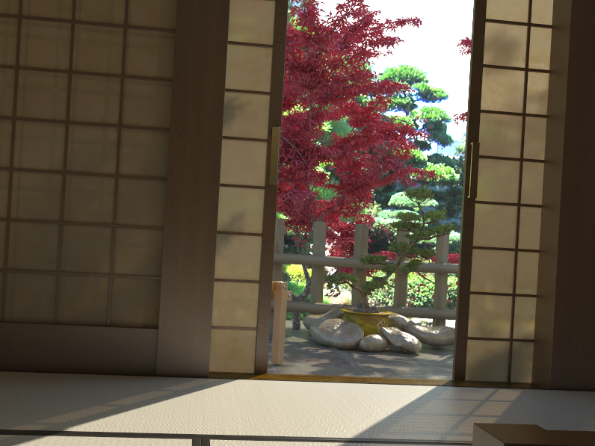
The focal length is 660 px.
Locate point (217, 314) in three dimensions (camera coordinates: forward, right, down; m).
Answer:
(3.46, -0.42, 0.48)

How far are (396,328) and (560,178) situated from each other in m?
2.12

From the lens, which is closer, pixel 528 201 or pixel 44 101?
pixel 44 101

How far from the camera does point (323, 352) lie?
494cm

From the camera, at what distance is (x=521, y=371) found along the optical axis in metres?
3.71

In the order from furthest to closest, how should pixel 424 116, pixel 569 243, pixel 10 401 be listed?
1. pixel 424 116
2. pixel 569 243
3. pixel 10 401

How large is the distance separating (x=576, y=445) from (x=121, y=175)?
2.58 m

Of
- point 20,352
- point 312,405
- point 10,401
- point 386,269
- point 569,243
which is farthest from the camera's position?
point 386,269

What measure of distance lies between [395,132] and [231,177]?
13.7ft

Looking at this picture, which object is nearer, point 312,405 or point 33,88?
point 312,405

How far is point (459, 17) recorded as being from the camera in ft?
33.1

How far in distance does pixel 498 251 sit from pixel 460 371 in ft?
2.28

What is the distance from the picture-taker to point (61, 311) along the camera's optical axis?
3236 millimetres

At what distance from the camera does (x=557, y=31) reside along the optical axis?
3707 millimetres

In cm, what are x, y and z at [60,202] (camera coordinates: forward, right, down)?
(325, -117, -10)

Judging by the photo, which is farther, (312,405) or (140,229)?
(140,229)

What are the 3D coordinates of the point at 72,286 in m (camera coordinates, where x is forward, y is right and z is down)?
(3.25, -1.12, 0.32)

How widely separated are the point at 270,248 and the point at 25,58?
1550 mm

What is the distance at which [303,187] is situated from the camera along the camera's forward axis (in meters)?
7.53

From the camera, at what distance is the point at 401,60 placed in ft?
33.0

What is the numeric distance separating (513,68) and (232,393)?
233 cm

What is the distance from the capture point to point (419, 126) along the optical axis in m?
10.0

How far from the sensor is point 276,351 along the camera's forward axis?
4.28m
